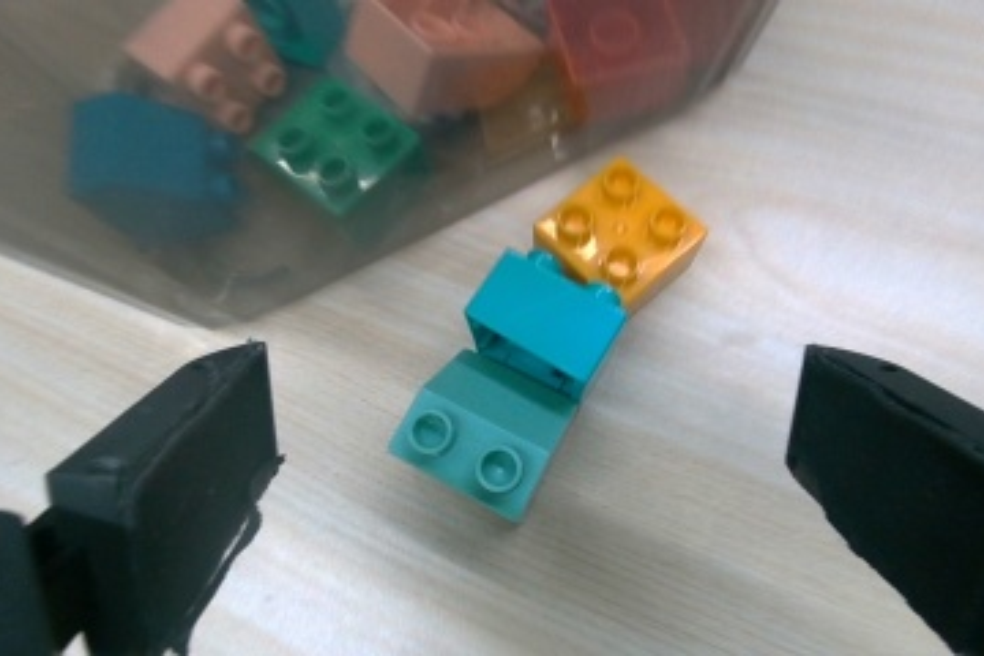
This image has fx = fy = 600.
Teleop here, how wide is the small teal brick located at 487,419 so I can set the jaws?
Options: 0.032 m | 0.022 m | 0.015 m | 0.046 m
0.032 m

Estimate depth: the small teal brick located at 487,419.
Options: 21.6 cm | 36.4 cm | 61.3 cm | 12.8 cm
12.8 cm

